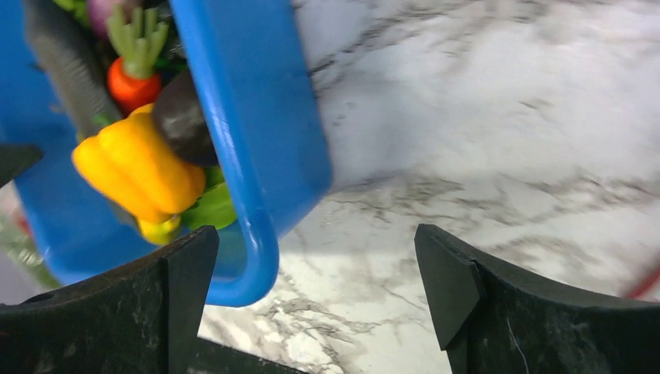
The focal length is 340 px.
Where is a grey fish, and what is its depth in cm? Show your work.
Position in the image: (67, 60)
Opposite edges: (46, 74), (91, 48)
Size in pixels = sqrt((91 - 46)^2 + (74 - 48)^2) = 52 px
Physical size: about 4.3 cm
Distance = focal length * physical size / size in pixels = 340 * 4.3 / 52 = 28.1 cm
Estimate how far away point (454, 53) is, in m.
0.214
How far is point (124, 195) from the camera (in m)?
0.250
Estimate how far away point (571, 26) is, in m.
0.181
